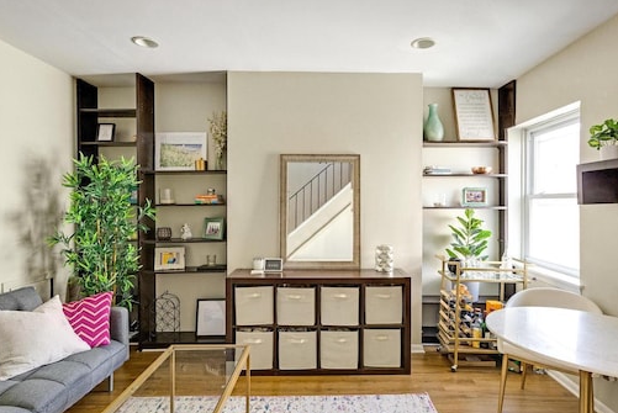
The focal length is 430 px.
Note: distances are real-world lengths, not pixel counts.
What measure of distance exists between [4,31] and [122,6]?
3.29 feet

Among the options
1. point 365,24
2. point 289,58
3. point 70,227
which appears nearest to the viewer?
point 365,24

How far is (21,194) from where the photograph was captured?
130 inches

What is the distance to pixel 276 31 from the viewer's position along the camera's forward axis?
2.80 m

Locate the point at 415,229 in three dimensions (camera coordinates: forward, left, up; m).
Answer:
(3.74, -0.94, -0.21)

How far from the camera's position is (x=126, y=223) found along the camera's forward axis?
3.51 metres

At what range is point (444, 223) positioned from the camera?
4038mm

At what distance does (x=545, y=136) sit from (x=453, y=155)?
814 mm

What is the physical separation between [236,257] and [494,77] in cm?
276

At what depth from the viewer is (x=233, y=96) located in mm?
3730

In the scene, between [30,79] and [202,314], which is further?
[202,314]

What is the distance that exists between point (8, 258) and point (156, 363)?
1522mm

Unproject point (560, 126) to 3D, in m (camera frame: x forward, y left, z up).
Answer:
(3.31, -2.01, 0.64)

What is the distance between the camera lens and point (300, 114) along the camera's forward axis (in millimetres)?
3740

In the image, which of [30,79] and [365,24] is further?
[30,79]

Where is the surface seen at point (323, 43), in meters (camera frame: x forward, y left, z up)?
(3.01, -0.11, 1.14)

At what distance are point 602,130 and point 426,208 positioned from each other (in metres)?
1.71

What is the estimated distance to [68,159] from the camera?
391cm

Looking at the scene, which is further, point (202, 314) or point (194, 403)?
point (202, 314)

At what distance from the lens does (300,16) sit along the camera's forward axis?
257 centimetres

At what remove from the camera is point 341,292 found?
335cm

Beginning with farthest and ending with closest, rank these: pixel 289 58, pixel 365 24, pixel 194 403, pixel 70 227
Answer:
pixel 70 227, pixel 289 58, pixel 365 24, pixel 194 403

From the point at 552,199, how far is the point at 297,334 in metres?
2.36
